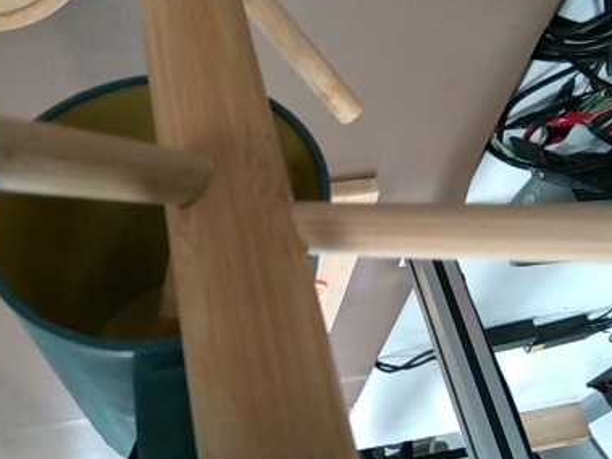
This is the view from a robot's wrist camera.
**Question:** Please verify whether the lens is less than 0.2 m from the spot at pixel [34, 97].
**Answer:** no

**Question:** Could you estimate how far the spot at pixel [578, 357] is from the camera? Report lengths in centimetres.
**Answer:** 132.4 cm

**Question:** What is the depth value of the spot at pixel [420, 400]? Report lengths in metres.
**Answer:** 1.351 m

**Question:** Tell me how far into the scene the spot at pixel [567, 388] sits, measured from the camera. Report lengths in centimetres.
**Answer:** 157.0 cm

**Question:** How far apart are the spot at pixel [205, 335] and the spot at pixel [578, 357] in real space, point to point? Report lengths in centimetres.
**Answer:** 136.9 cm

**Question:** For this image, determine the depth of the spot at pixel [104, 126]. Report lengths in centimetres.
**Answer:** 16.1 cm

